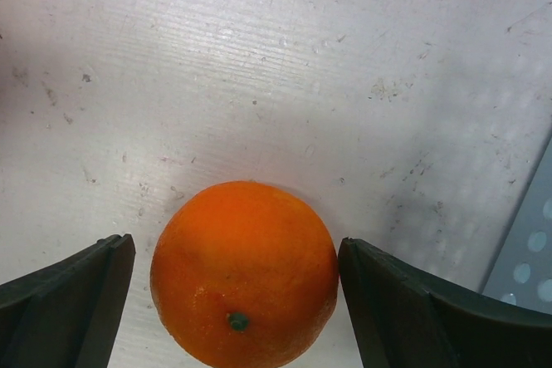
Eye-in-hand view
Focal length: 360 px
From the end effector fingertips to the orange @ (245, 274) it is 2.2 centimeters.
